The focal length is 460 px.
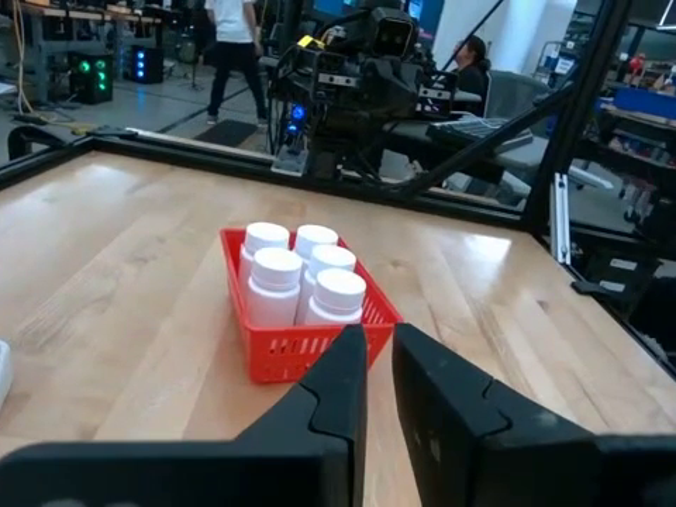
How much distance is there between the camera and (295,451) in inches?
1.39

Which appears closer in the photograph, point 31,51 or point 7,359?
point 7,359

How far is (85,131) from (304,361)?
58.5 cm

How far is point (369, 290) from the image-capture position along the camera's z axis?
357 mm

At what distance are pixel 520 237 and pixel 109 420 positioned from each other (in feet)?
2.15

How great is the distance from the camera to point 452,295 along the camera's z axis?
1.657ft

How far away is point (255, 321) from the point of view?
0.33 m

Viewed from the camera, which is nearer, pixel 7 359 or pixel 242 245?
pixel 7 359

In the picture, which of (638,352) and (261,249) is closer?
(261,249)

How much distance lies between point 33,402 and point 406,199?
23.64 inches

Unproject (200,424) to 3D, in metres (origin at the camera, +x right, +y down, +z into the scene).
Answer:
(-0.083, 0.104, 0.274)

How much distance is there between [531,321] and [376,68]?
330mm

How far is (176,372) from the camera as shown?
30.8 cm

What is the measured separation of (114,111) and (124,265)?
348.5cm

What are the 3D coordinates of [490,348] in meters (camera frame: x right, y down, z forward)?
(0.142, 0.088, 0.423)

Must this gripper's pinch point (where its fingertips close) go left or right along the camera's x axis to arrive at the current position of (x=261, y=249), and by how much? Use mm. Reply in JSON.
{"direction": "left", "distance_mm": 66}

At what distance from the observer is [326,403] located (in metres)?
0.07

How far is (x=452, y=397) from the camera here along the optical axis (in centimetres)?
6.9

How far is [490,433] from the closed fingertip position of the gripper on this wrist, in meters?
0.05

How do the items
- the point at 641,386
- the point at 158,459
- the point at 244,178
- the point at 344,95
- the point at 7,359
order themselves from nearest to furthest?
the point at 158,459 < the point at 7,359 < the point at 641,386 < the point at 344,95 < the point at 244,178

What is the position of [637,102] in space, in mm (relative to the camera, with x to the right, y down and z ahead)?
(2254, -1140, 3435)

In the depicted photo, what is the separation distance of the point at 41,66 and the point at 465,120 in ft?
11.16

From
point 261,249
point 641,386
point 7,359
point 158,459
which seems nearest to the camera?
point 158,459

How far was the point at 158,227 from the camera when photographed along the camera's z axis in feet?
1.64

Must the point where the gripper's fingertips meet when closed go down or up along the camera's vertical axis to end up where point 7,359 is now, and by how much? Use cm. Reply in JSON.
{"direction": "down", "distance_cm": 4.0}

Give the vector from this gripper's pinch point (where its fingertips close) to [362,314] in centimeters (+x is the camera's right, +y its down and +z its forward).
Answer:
(1.0, 2.8, 24.6)

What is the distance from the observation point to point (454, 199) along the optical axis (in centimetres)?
79.3
